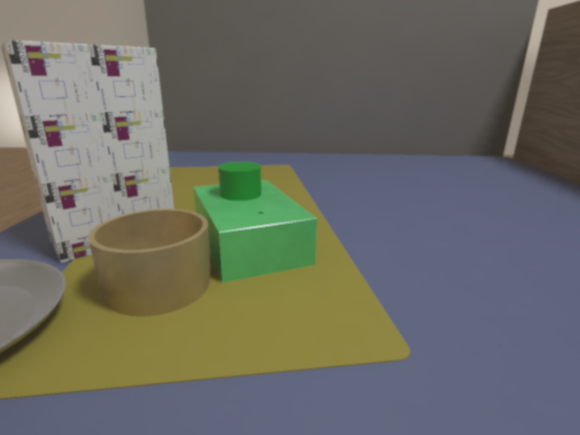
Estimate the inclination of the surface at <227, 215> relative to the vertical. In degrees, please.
90
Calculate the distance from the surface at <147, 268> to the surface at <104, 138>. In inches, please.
5.7
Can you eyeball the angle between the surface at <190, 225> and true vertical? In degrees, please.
0
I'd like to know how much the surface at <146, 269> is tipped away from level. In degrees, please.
89
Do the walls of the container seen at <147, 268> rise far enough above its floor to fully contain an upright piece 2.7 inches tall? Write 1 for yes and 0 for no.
0
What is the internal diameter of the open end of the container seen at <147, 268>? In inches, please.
2.9
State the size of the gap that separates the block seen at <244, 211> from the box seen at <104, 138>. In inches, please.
0.9
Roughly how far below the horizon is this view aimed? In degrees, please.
21
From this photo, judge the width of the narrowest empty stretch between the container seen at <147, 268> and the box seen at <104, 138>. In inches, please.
1.9
